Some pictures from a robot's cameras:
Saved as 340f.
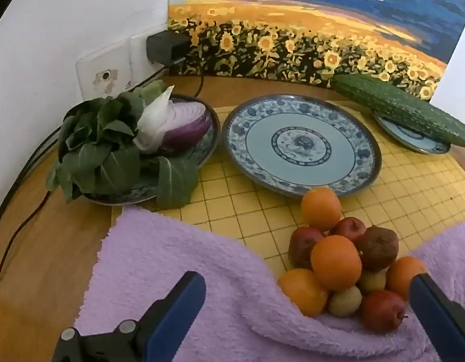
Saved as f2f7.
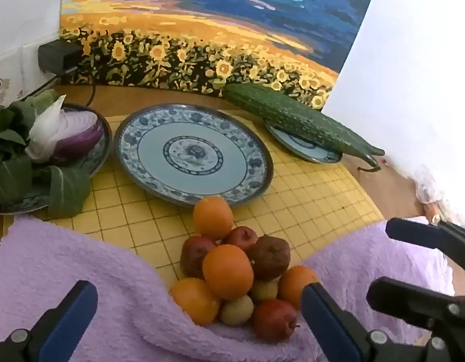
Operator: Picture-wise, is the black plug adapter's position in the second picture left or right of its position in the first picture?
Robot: Left
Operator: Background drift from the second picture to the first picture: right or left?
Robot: Right
